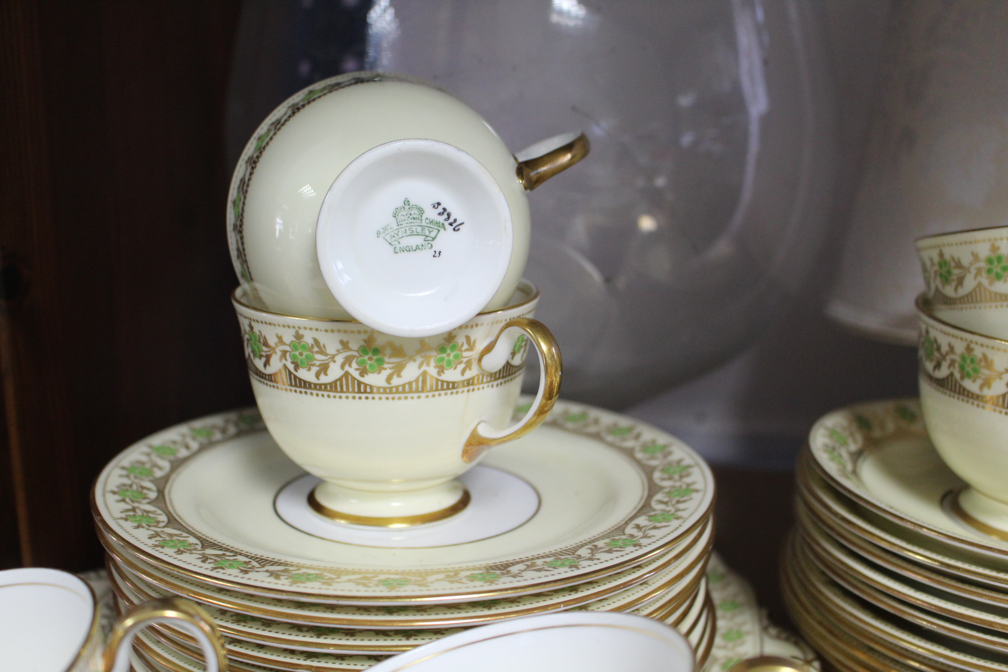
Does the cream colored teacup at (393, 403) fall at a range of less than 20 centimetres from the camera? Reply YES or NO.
NO

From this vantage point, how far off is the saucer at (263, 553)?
36.6 centimetres

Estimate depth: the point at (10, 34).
39.9 centimetres

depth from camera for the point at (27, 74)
40.7 centimetres

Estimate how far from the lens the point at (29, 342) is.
41.6 centimetres

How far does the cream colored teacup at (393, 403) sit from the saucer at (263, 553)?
5.3 centimetres

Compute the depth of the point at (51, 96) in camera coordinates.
41.8 centimetres

